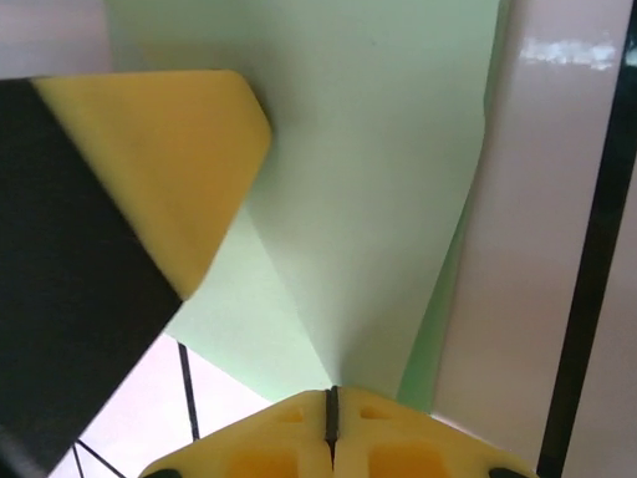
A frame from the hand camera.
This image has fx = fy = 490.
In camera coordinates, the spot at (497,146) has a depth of seven centimetres.
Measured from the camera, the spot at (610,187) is seven centimetres away.
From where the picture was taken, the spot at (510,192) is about seven centimetres away.
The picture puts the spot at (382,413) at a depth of eight centimetres.
